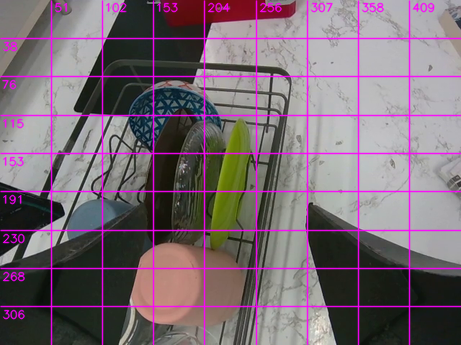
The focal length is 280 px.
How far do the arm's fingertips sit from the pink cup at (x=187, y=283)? 9.7 centimeters
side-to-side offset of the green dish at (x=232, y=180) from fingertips right 0.5 centimeters
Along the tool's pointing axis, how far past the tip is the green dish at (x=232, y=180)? 8.5 centimeters
